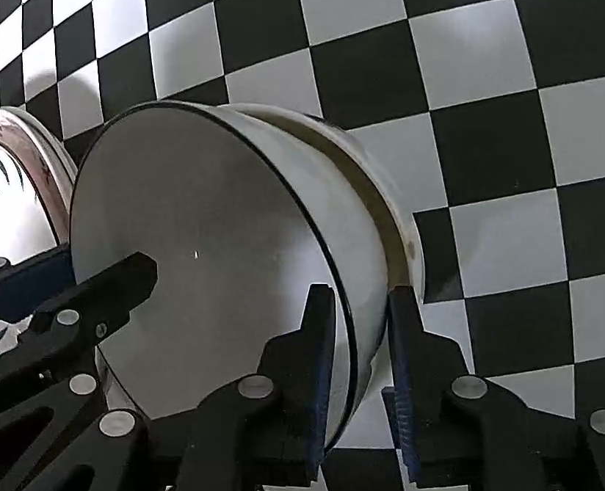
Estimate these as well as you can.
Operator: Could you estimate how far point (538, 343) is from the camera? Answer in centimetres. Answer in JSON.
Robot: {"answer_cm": 16.3}
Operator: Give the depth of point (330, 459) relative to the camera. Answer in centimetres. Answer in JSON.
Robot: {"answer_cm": 21.8}
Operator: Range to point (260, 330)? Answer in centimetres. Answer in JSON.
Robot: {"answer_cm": 16.7}
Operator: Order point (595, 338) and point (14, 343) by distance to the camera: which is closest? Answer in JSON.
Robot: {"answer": "point (595, 338)"}
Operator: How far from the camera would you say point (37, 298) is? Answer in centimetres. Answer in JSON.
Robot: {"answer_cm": 13.5}
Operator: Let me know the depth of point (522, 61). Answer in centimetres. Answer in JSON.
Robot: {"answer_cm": 14.1}
